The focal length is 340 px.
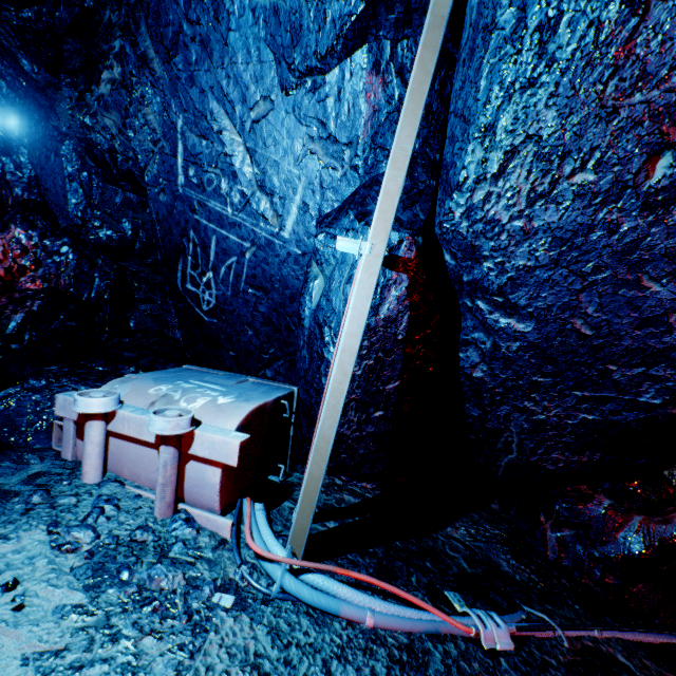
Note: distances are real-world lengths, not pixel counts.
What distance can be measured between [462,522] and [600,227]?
2696mm

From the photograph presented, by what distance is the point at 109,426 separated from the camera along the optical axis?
242 cm

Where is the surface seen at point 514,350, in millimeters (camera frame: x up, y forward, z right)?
(-78, 2180, 1141)

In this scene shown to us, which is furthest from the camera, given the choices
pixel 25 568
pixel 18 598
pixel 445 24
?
pixel 445 24

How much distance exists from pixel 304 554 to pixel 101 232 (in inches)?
209

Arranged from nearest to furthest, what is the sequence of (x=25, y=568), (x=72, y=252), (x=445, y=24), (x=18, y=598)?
1. (x=18, y=598)
2. (x=25, y=568)
3. (x=445, y=24)
4. (x=72, y=252)

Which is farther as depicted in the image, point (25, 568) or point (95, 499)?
point (95, 499)

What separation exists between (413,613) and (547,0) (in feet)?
9.16

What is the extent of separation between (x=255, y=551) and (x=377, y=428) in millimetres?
1397

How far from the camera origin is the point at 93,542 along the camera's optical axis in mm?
1842

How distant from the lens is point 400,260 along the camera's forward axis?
245 cm

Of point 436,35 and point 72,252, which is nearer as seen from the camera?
point 436,35

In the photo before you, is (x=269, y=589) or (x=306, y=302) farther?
(x=306, y=302)

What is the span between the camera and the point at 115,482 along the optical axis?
7.82 ft

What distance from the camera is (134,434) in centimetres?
236

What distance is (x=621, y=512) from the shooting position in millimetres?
2510

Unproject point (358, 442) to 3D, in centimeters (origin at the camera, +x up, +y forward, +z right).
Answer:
(-95, 308, 19)

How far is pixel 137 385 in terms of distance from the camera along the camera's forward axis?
9.11 feet

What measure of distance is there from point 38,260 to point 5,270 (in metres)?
0.47

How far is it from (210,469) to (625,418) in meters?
2.61

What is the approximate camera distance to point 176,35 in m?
2.60

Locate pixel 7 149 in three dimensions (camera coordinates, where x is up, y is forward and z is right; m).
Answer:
(3.04, 5.44, -5.31)

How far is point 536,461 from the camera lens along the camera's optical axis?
8.62 feet
